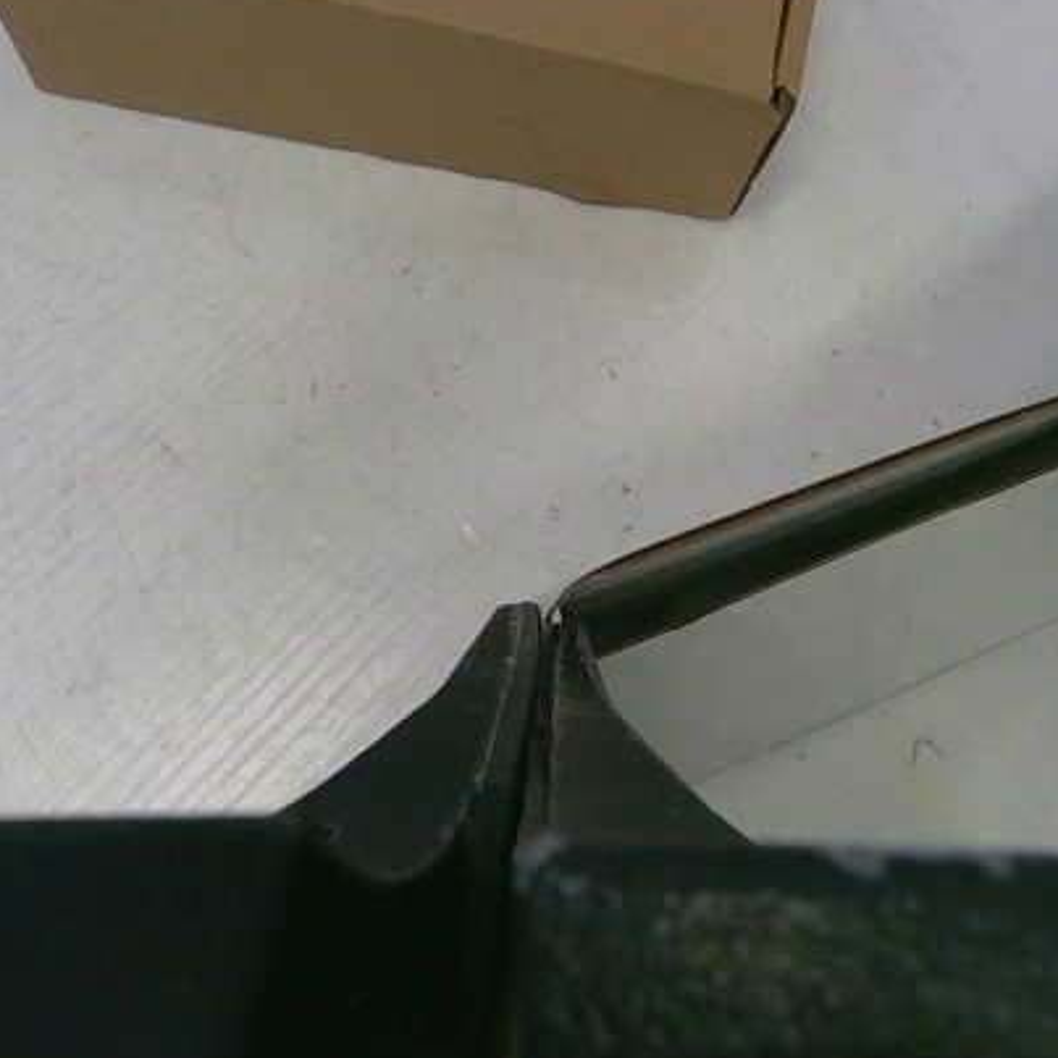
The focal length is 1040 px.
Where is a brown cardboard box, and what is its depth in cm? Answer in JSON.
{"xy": [589, 38], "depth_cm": 21.8}
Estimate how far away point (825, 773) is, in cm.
23.8
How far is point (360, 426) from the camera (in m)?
0.244
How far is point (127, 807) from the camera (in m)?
0.218
